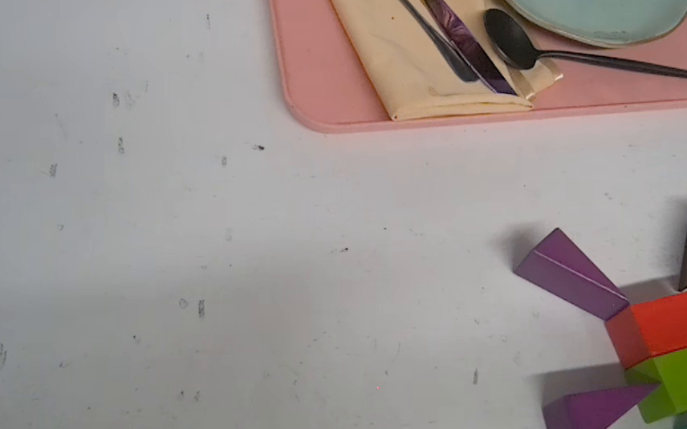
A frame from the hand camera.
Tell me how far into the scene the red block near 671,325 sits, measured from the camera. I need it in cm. roughly 29.4 cm
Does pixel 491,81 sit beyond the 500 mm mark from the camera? nope
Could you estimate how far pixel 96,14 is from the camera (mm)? roughly 407 mm
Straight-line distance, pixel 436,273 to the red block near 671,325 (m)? roughly 0.138 m
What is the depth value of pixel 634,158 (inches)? roughly 15.4 in
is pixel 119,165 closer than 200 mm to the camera nope
